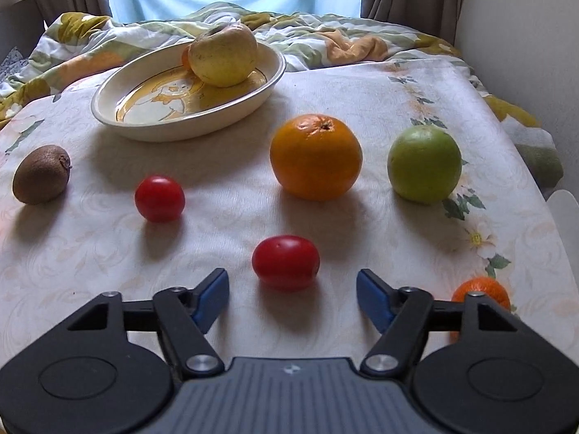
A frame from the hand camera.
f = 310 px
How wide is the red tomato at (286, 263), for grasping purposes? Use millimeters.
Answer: 34 mm
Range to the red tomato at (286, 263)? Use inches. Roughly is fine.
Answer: 6 in
